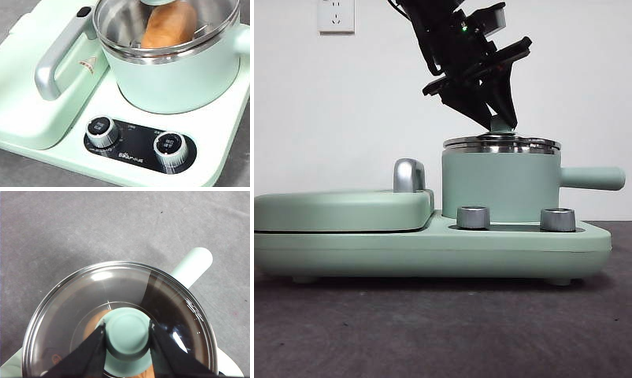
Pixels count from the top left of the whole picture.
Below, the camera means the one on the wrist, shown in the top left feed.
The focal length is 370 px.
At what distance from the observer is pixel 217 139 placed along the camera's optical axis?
0.38 metres

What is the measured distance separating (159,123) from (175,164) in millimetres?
64

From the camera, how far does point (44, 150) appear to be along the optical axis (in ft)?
1.43

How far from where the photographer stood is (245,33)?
0.38m

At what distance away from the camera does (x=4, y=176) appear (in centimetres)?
49.4

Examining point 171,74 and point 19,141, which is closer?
point 171,74

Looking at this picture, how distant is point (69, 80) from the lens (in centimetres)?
45.2

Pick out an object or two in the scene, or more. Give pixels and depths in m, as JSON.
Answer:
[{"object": "orange-brown potato", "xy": [169, 25], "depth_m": 0.400}]

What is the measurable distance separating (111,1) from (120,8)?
13 millimetres

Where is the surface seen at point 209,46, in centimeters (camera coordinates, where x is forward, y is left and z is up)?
(36.3, -8.2, 4.6)

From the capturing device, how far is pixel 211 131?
1.282 feet

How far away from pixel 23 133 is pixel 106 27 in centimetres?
15.4

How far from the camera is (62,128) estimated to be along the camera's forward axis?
43.6 centimetres

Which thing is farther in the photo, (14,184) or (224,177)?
(14,184)

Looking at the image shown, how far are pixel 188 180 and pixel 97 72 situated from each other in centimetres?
19.5

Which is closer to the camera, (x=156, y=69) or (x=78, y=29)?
(x=156, y=69)

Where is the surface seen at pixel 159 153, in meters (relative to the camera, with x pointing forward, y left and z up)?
(0.367, -0.035, -0.061)

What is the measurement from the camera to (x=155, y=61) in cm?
36.5
